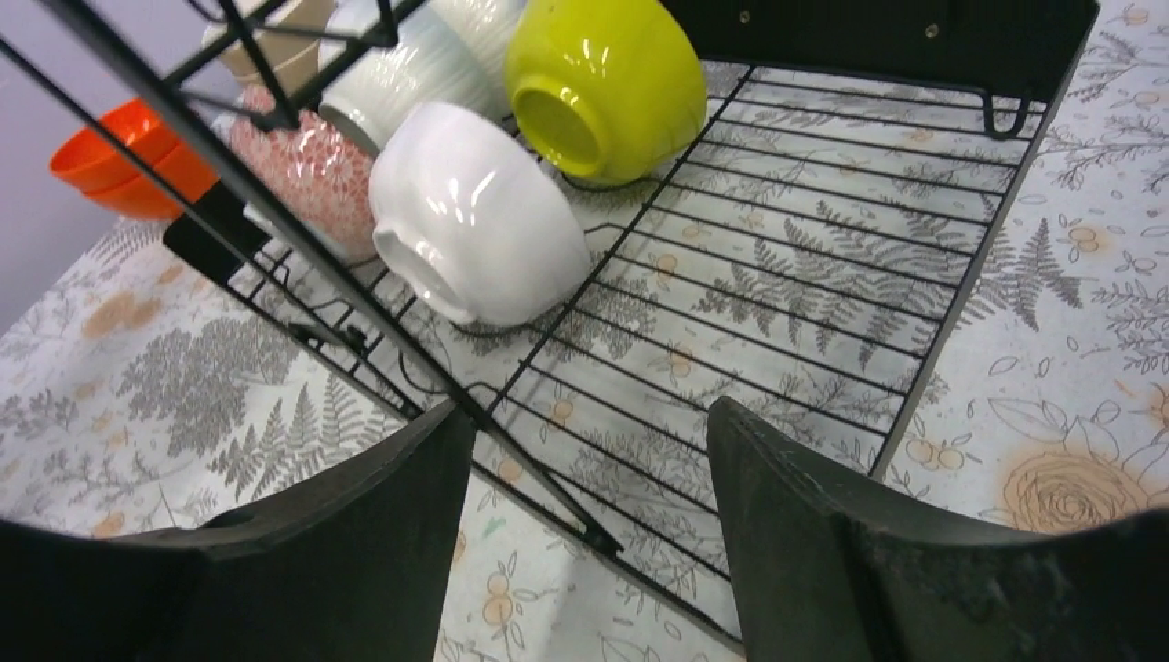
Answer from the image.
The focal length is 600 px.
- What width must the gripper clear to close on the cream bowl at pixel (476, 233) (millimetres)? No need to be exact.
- Best guess: 96 millimetres.
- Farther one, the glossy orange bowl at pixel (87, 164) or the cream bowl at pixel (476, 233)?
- It would be the glossy orange bowl.
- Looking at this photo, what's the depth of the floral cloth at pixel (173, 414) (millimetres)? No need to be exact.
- Around 372 millimetres.
